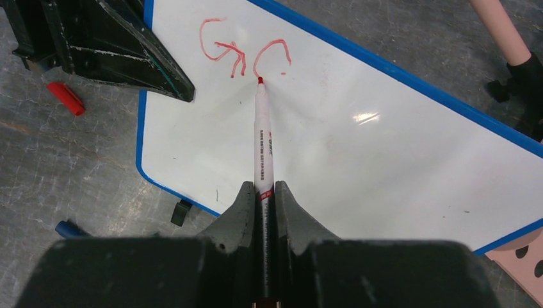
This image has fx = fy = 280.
Can you tell how far the red marker seen at <264, 141> is from the camera (m)?
~0.152 metres
Give an estimate of the distance between the red marker seen at <264, 141> and the open curved stroke seen at <257, 58>. Use m.
~0.060 metres
So how far away from us is the board seen at <371, 147> in this picture (m)?
~0.199 metres
quick q: the open curved stroke seen at <257, 58> under 0.08 metres from the cam?
no
In terms of distance from the camera, by what margin does pixel <63, 90> exceed pixel <229, 135> (m)?
~0.066 metres
